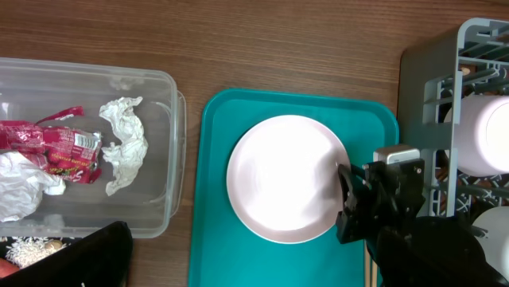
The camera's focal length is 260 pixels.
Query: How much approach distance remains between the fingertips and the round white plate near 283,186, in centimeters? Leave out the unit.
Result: 25.3
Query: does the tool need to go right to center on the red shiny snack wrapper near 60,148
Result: No
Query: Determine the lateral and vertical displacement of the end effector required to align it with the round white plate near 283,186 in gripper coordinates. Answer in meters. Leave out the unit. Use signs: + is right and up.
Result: [+0.043, -0.158]
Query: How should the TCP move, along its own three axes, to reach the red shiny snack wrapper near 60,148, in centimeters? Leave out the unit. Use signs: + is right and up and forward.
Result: [-26.5, -8.7, +24.0]
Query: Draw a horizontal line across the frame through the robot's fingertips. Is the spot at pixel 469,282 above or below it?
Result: Below
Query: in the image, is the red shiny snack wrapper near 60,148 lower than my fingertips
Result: No
